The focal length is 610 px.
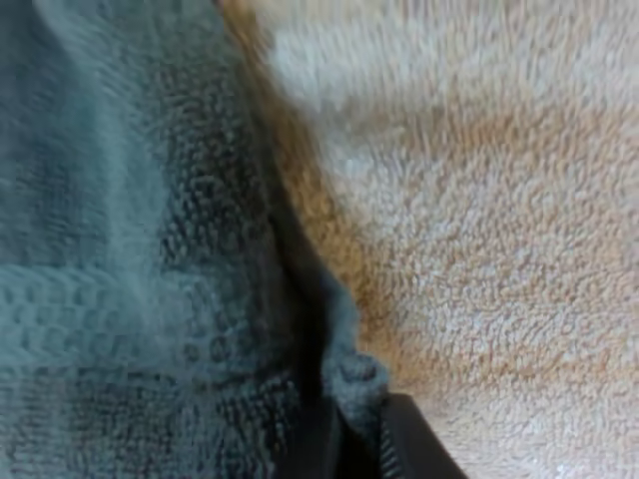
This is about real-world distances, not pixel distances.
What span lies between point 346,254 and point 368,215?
0.046ft

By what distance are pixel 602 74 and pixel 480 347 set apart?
3.31 inches

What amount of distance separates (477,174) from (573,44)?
0.134ft

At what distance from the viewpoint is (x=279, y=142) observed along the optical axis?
17.1 cm

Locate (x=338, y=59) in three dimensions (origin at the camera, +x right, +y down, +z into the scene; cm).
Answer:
(0.3, -5.1, 16.4)

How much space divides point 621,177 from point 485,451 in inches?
3.73

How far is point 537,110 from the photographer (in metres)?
0.164

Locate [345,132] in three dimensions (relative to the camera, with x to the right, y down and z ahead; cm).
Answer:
(0.5, -3.3, 16.9)

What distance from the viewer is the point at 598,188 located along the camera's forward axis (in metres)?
0.173

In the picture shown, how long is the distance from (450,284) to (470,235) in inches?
0.64

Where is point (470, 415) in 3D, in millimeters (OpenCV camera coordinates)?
(46, 53, 194)

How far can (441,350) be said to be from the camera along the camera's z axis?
0.186 metres

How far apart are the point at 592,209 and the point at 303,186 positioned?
0.271 feet

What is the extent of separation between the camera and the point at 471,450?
0.648ft

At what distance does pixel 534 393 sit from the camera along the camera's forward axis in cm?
19.2

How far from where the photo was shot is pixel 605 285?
18.1 cm

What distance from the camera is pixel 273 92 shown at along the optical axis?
0.167 metres

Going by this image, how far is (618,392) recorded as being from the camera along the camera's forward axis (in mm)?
191
